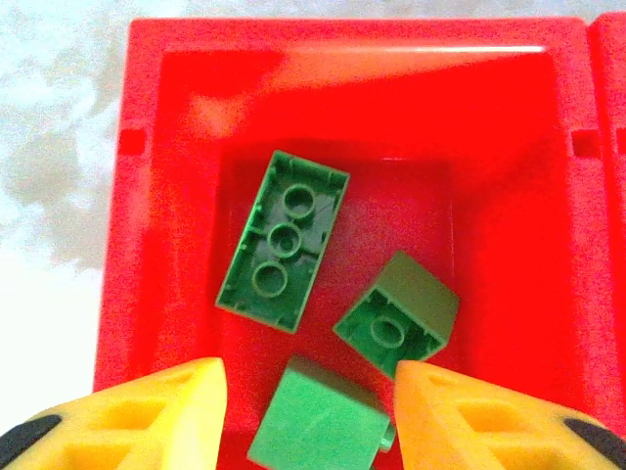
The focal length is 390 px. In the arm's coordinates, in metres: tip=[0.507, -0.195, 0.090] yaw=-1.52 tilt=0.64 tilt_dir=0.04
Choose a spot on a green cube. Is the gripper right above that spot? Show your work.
Green cube: pixel (318, 426)
Going straight down, the gripper lands at: (308, 353)
Error right in the image ≈ 0.003 m
Error up in the image ≈ -0.021 m
Image right, in the arm's axes = (cos(yaw), sin(yaw)) = (cos(-1.52), sin(-1.52)) = (0.051, -0.999)
Image up, in the arm's axes = (-sin(yaw), cos(yaw)) = (0.999, 0.051)
Move = error right * image right + error up * image up = 0.003 * (0.051, -0.999) + (-0.021) * (0.999, 0.051) = (-0.021, -0.004) m
Target = tip + move = (0.507, -0.195) + (-0.021, -0.004) = (0.486, -0.199) m
Distance to move = sqrt((-0.021)^2 + (-0.004)^2) = 0.021 m
Lined up (within 0.02 m)? 0.021 >= 0.02, so no
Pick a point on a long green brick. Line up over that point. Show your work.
Long green brick: pixel (285, 240)
Going straight down, the gripper lands at: (308, 353)
Error right in the image ≈ -0.010 m
Error up in the image ≈ 0.044 m
Image right, in the arm's axes = (cos(yaw), sin(yaw)) = (cos(-1.52), sin(-1.52)) = (0.051, -0.999)
Image up, in the arm's axes = (-sin(yaw), cos(yaw)) = (0.999, 0.051)
Move = error right * image right + error up * image up = -0.010 * (0.051, -0.999) + 0.044 * (0.999, 0.051) = (0.043, 0.012) m
Target = tip + move = (0.507, -0.195) + (0.043, 0.012) = (0.550, -0.183) m
Distance to move = sqrt(0.043^2 + 0.012^2) = 0.045 m
Lined up before moving (within 0.02 m)? 0.045 >= 0.02, so no
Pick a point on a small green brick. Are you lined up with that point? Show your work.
Small green brick: pixel (400, 313)
Going straight down, the gripper lands at: (308, 353)
Error right in the image ≈ 0.033 m
Error up in the image ≈ 0.015 m
Image right, in the arm's axes = (cos(yaw), sin(yaw)) = (cos(-1.52), sin(-1.52)) = (0.051, -0.999)
Image up, in the arm's axes = (-sin(yaw), cos(yaw)) = (0.999, 0.051)
Move = error right * image right + error up * image up = 0.033 * (0.051, -0.999) + 0.015 * (0.999, 0.051) = (0.017, -0.032) m
Target = tip + move = (0.507, -0.195) + (0.017, -0.032) = (0.524, -0.227) m
Distance to move = sqrt(0.017^2 + (-0.032)^2) = 0.036 m
Lined up (within 0.02 m)? 0.036 >= 0.02, so no
